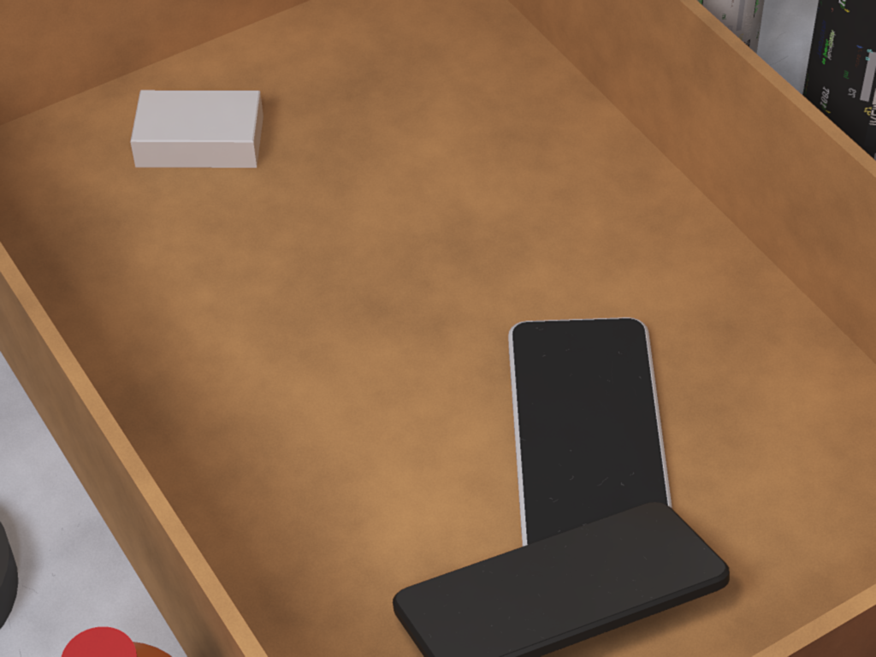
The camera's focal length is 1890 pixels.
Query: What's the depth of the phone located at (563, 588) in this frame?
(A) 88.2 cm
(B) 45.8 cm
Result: A
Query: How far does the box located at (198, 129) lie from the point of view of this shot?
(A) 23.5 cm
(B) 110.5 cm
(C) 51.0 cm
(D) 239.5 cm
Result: B
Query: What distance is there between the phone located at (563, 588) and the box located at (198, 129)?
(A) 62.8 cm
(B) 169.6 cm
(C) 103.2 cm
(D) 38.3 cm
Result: D
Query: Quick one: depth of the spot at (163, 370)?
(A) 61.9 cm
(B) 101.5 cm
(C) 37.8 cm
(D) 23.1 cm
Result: B
